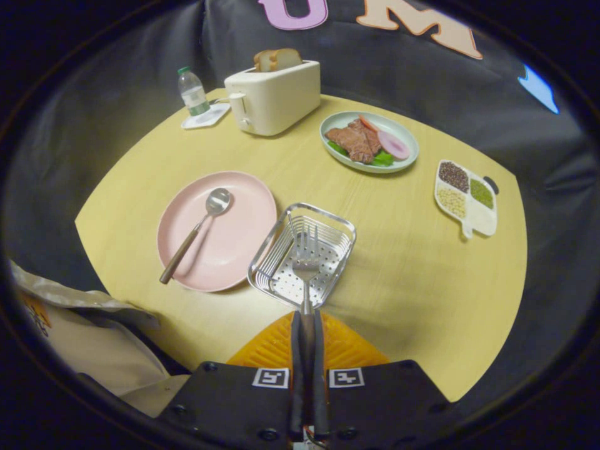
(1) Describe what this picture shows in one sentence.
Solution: A gripper holds a fork over a metal basket on a light wooden table, with a spoon on a pink plate, a toaster with bread, a bottle and a plate of food around it.
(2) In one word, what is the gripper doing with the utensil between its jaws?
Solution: Holding
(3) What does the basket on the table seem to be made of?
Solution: The basket seems to be made of shiny metal.
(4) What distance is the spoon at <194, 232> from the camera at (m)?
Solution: Maybe 0.293 meters.
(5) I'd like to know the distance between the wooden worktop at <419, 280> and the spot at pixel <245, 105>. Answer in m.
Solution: About 0.468 meters.
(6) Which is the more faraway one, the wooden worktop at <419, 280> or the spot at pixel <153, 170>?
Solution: The spot at pixel <153, 170>, it's more distant.
